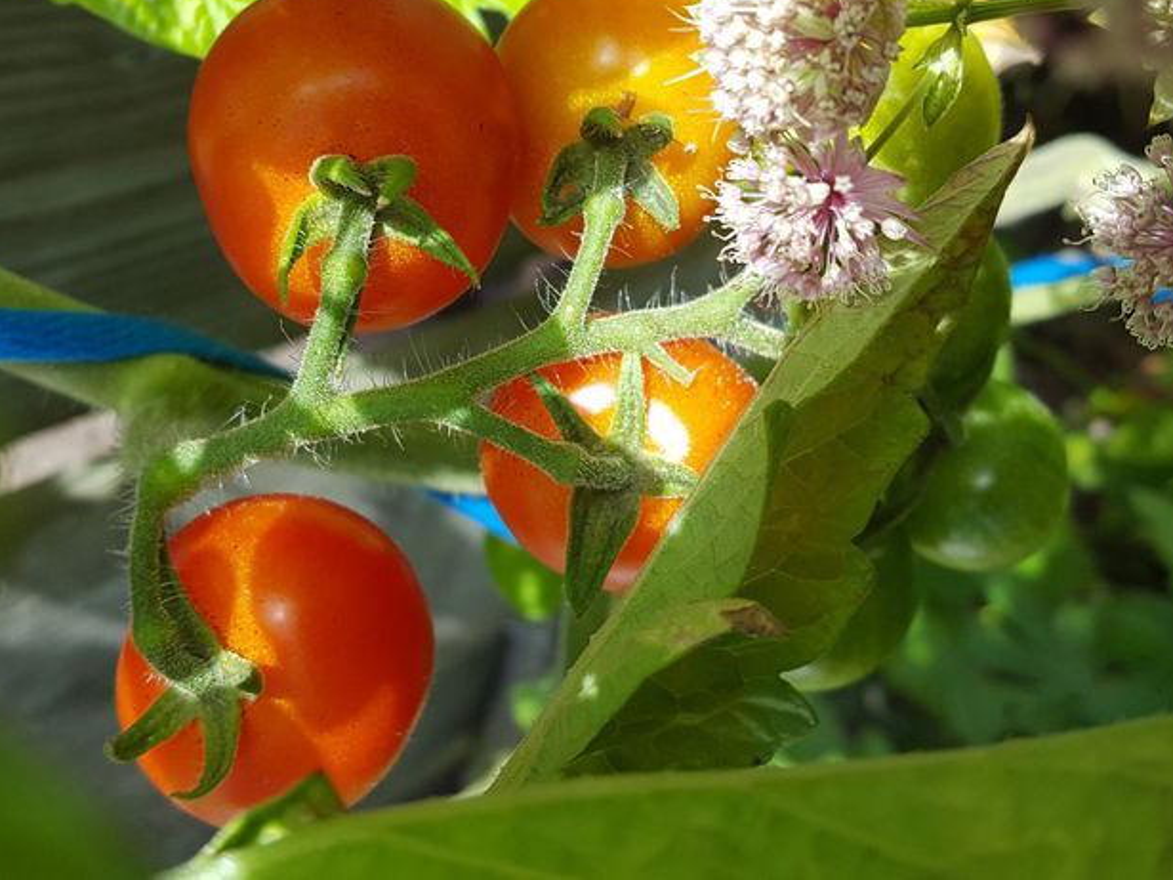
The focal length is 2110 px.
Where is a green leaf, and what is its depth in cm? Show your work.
Location: (786, 493)
Endpoints: (521, 783), (1027, 140)
Apparent size = sqrt((1027 - 521)^2 + (783 - 140)^2) = 818 px
True size: about 6.6 cm
Depth = focal length * true size / apparent size = 2110 * 6.6 / 818 = 17.0 cm
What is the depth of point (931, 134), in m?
0.201
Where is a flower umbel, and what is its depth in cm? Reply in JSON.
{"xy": [796, 35], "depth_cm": 17.1}
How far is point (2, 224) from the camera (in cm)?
30.1
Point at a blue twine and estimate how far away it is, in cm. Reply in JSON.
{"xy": [155, 333], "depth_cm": 22.7}
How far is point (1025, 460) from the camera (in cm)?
23.8
